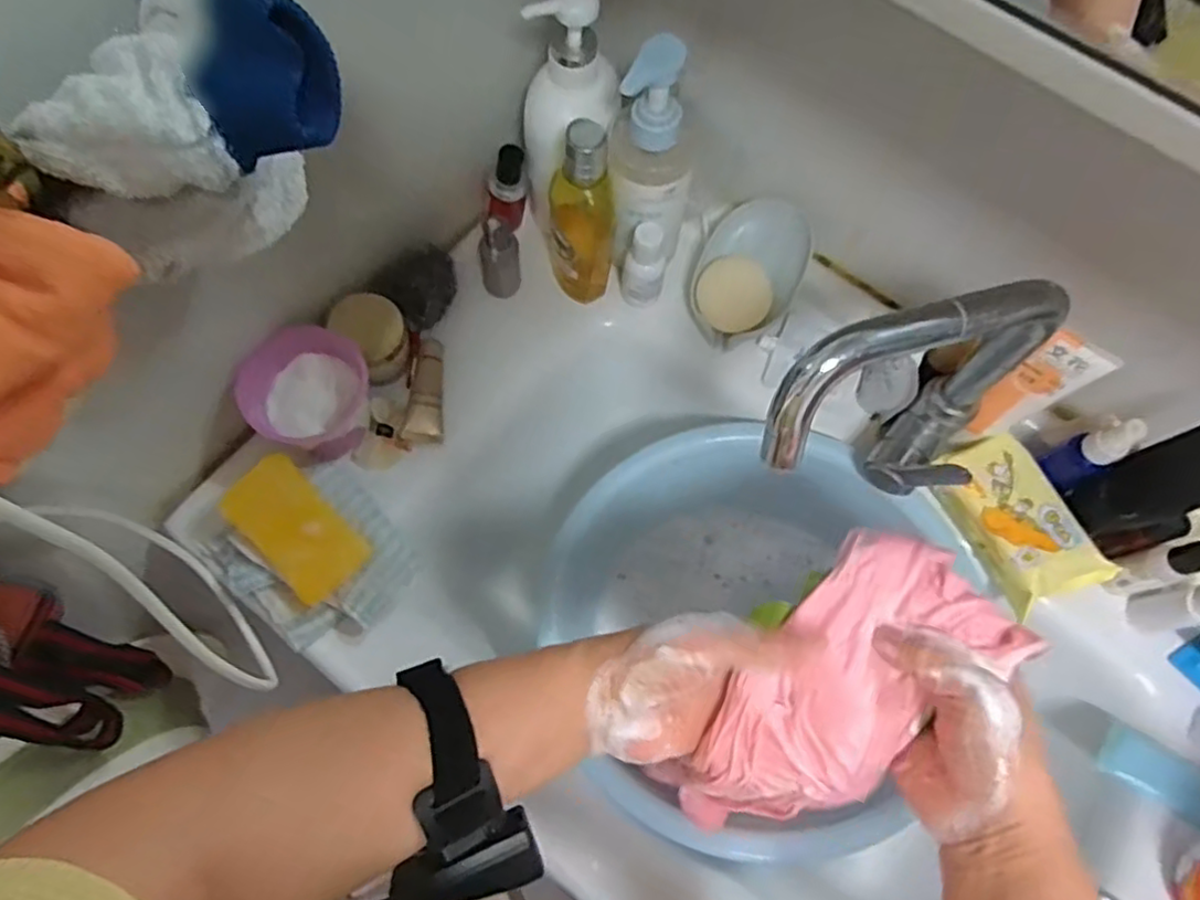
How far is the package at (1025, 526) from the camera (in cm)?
53.0
